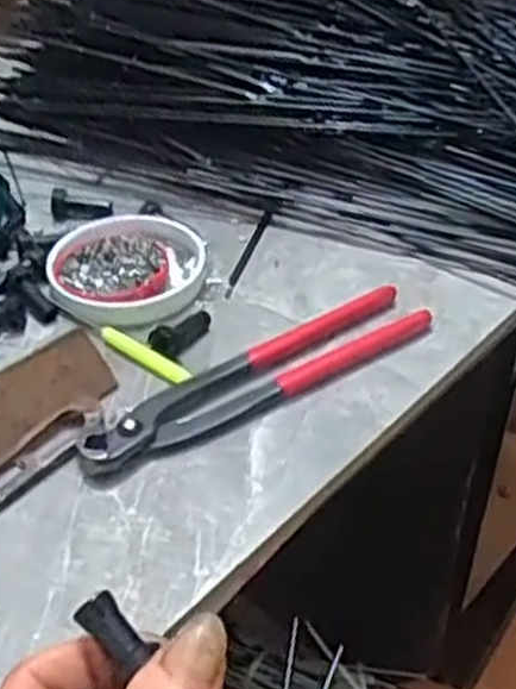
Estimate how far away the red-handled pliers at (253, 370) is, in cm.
46.7
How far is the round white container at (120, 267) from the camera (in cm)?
54.7
